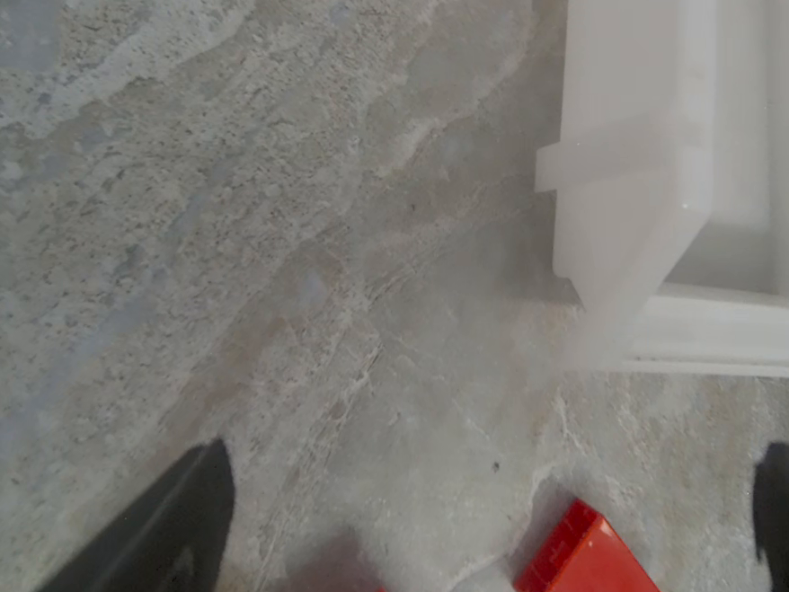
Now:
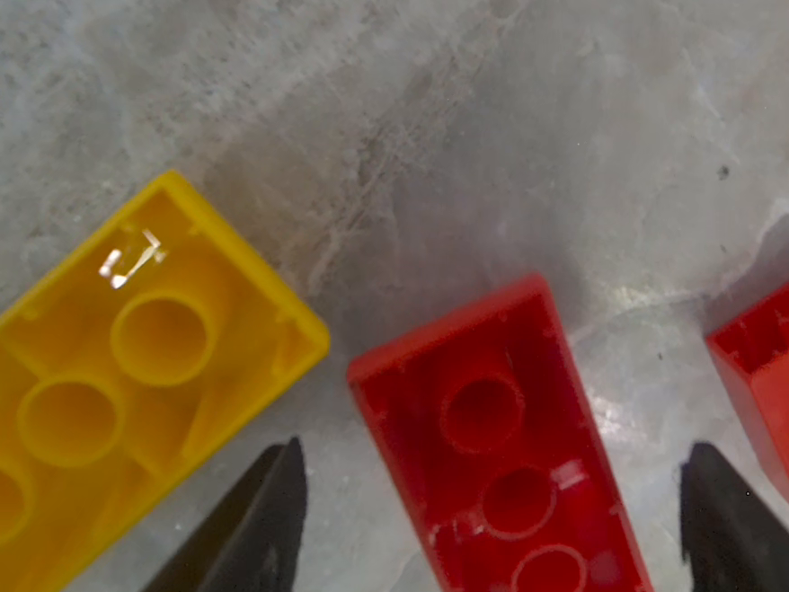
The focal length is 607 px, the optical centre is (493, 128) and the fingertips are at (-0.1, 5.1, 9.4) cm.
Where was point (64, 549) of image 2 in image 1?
out of view
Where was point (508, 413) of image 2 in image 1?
out of view
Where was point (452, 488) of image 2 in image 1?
out of view
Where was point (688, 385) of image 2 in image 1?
out of view
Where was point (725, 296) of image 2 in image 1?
[518, 550]
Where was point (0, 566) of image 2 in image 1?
out of view
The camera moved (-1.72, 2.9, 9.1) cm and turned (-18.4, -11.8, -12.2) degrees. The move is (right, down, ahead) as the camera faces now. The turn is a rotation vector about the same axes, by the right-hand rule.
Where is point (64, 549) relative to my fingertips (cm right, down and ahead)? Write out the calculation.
Same point in image 1: out of view, so can't triangulate
Estimated depth ≈ 8.7 cm
Right of the camera ≈ -6.2 cm
Down from the camera ≈ 5.6 cm
Offset = (right, down, depth) - fingertips = (-6.2, 5.6, 8.7) - (-0.1, 5.1, 9.4) = (-6.1, 0.5, -0.7) cm
Is that point where the fingertips would close? no
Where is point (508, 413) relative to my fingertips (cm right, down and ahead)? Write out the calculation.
Same point in image 1: out of view, so can't triangulate
Estimated depth ≈ 9.7 cm
Right of the camera ≈ 0.2 cm
Down from the camera ≈ 4.2 cm
Offset = (right, down, depth) - fingertips = (0.2, 4.2, 9.7) - (-0.1, 5.1, 9.4) = (0.3, -0.9, 0.3) cm
Is that point where the fingertips would close? maybe
